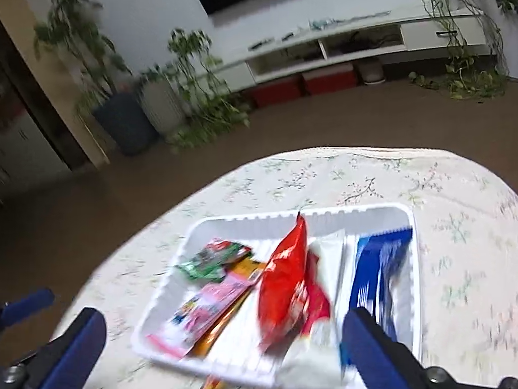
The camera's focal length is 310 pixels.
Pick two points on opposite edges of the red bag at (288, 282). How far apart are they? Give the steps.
Physical span ≈ 3.6 cm
Edges: (261, 282), (304, 282)
Span in the image = 304 − 261 = 43 px
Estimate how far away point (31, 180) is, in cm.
351.4
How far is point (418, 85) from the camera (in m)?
1.365
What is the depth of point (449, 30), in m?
1.042
